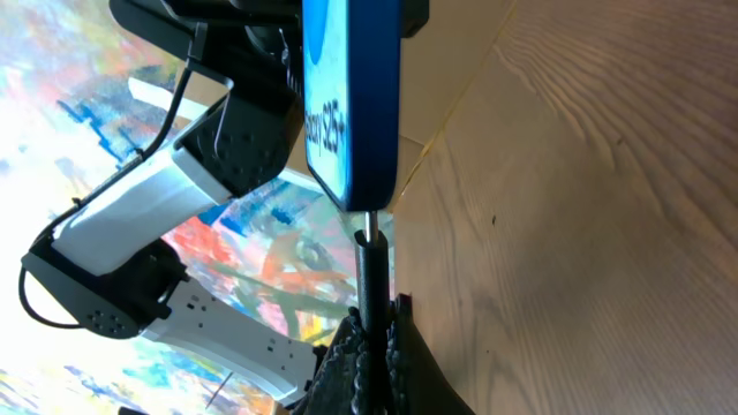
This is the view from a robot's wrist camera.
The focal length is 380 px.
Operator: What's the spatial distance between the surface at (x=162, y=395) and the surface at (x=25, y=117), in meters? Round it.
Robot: My estimate is 1.28 m.
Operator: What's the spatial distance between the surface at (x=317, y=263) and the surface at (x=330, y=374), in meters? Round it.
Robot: My estimate is 1.09 m.
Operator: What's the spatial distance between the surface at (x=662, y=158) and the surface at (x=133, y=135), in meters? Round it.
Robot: My estimate is 1.06 m.
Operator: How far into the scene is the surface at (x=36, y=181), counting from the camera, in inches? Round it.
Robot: Somewhere near 41 in.
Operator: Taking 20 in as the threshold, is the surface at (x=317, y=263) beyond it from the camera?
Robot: yep
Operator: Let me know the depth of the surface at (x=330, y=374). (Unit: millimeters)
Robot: Depth: 68 mm.
